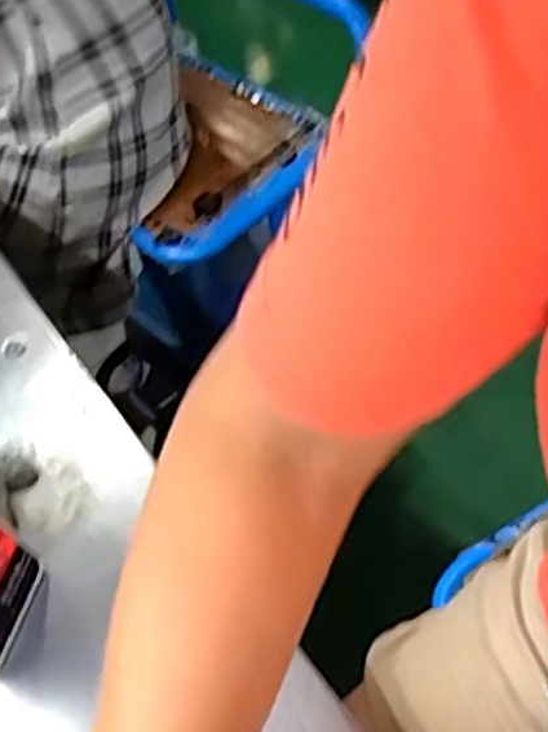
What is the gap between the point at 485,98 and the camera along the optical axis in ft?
0.65

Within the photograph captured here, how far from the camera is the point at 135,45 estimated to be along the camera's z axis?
84.9 centimetres

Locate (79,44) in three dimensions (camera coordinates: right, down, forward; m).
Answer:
(-0.187, -0.296, 0.822)

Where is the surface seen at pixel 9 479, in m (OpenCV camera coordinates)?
(-0.168, 0.074, 0.501)

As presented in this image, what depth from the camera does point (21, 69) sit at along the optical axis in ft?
2.77

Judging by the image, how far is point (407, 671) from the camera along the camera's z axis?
44.9cm

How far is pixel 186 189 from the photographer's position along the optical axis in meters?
0.97

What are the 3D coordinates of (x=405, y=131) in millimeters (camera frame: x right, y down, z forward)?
(32, -56, 213)

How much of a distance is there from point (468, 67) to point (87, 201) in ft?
2.44

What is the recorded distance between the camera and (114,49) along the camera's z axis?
83.8 cm

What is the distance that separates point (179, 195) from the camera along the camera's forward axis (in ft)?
3.17

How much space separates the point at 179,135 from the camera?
0.95m

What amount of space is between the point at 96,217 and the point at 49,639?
56.5cm

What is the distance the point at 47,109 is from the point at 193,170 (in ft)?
0.65

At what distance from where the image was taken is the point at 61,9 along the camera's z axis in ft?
2.62

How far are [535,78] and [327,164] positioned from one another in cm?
6.2
